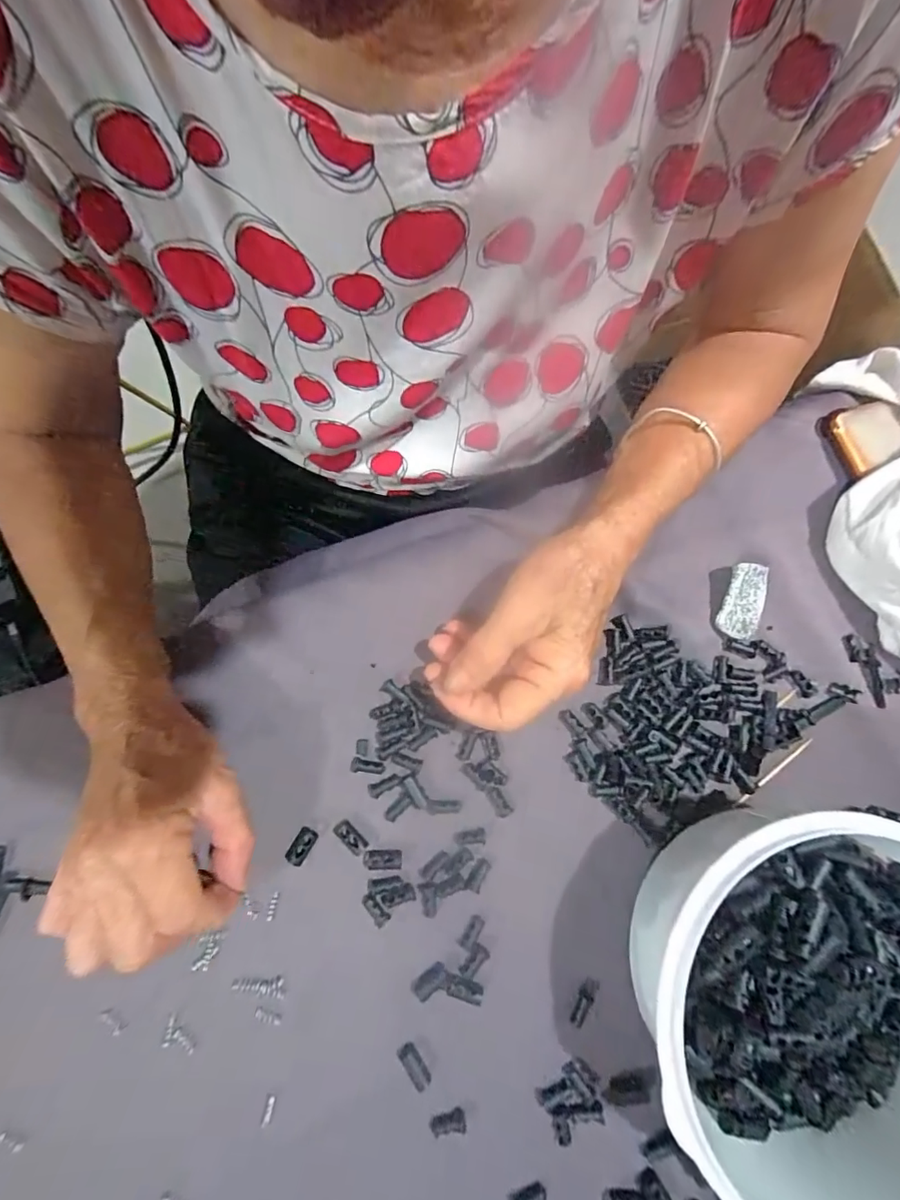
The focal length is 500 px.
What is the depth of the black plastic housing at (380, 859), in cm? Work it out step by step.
Edges: (363, 859), (402, 859)
Physical span ~ 2.1 cm
Apparent span = 402 - 363 = 39 px
Depth = focal length * physical span / apparent span = 500 * 2.1 / 39 = 26.9 cm
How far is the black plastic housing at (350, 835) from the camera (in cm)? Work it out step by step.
Edges: (337, 823), (364, 852)
Physical span ~ 2.2 cm
Apparent span = sqrt((364 - 337)**2 + (852 - 823)**2) = 40 px
Depth = focal length * physical span / apparent span = 500 * 2.2 / 40 = 27.5 cm
